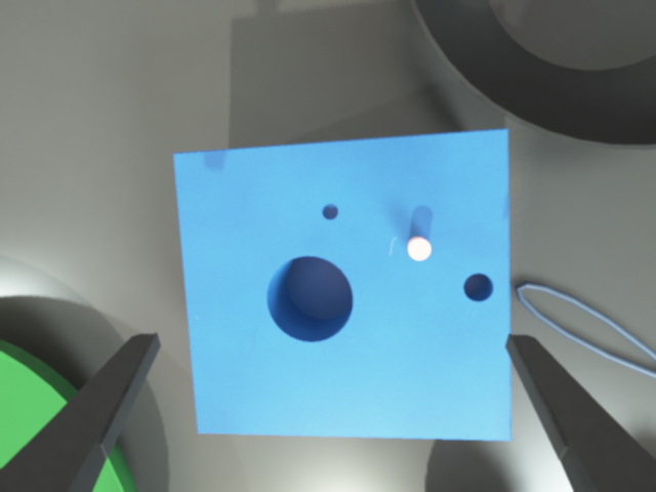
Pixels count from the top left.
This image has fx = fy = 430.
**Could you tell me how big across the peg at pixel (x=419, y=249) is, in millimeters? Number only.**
7

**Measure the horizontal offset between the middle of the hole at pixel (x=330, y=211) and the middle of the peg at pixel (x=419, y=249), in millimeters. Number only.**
31

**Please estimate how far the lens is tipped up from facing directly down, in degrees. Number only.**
10

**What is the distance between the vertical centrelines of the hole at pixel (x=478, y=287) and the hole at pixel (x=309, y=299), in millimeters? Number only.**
56

